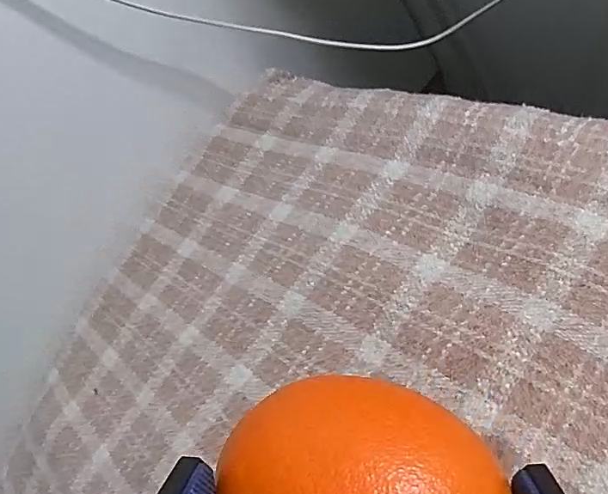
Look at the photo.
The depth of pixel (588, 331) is 14.2 cm.
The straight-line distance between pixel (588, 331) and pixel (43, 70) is 29.7 cm.
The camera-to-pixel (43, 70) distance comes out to 26.8 cm.
